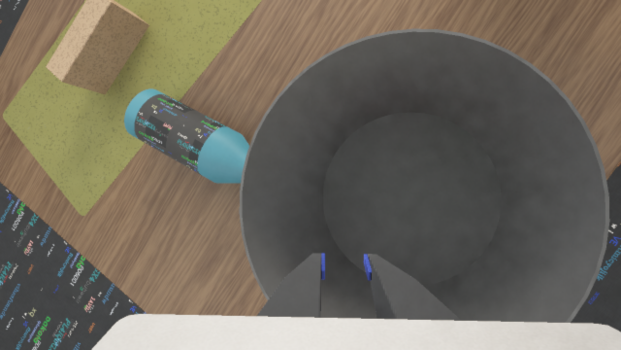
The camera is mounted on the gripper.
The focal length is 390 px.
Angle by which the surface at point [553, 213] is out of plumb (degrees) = 8
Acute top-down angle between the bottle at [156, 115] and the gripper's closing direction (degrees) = 27
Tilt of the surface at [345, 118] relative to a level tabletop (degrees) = 82
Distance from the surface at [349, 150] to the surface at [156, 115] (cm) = 21.2
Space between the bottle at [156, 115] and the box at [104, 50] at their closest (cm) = 8.3
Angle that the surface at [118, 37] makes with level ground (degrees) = 90
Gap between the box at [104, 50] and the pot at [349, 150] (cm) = 28.1
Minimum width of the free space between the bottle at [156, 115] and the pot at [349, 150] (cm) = 4.4
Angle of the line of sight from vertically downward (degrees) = 15
